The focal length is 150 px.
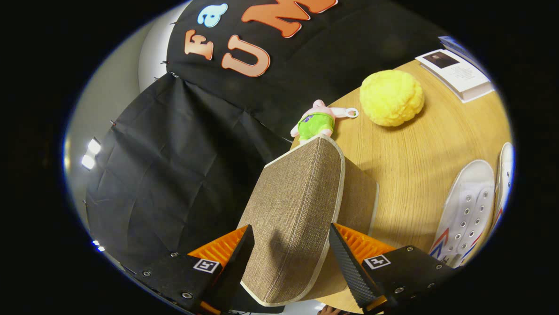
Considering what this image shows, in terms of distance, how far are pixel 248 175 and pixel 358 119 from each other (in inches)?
31.35

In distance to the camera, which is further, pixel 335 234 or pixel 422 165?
pixel 422 165

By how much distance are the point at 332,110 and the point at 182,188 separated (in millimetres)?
936

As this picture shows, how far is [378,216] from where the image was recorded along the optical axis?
215mm

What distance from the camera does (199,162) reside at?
0.894m

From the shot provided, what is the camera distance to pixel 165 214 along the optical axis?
0.702 m

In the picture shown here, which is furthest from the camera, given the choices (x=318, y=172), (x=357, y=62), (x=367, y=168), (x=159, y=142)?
(x=159, y=142)

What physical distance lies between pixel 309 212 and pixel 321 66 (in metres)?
0.750

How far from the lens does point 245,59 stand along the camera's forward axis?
28.00 inches

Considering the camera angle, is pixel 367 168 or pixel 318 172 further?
pixel 367 168

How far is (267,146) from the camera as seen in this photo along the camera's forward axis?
3.689ft

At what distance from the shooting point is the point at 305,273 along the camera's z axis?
0.107 m

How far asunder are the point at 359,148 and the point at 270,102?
0.781 meters

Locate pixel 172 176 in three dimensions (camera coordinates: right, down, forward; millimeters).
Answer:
(-682, 126, 794)

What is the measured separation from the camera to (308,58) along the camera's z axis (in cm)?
58.2

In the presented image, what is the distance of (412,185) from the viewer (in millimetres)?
187

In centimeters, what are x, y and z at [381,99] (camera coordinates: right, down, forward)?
(20.1, -13.8, 24.0)

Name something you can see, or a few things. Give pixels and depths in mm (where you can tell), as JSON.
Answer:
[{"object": "black cloth wall", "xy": [172, 167], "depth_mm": 813}, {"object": "wooden tabletop", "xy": [408, 162], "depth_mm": 216}, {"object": "storage box", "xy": [361, 195]}, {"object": "pink-and-green plush toy", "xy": [316, 120], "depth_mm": 483}]
